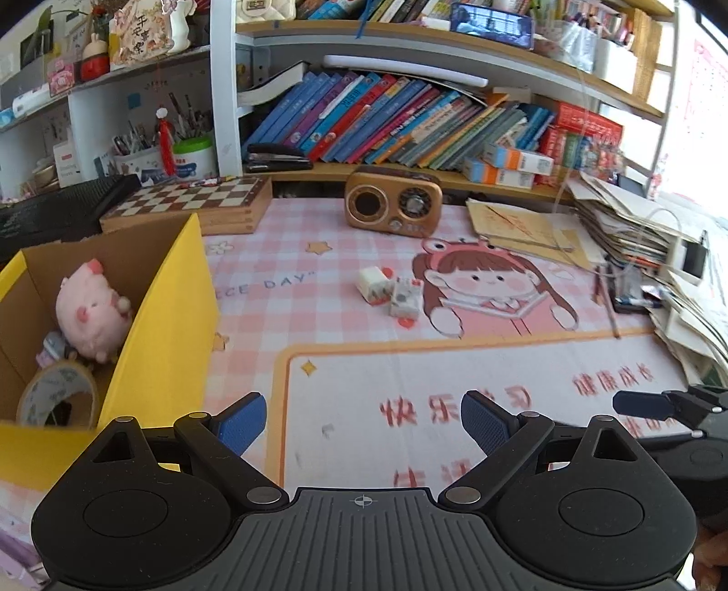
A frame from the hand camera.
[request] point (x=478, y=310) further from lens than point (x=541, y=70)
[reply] no
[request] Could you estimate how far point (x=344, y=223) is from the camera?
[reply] 50.9 cm
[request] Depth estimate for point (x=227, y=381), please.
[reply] 27.4 cm
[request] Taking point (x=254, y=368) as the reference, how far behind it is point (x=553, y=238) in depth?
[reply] 22.5 cm
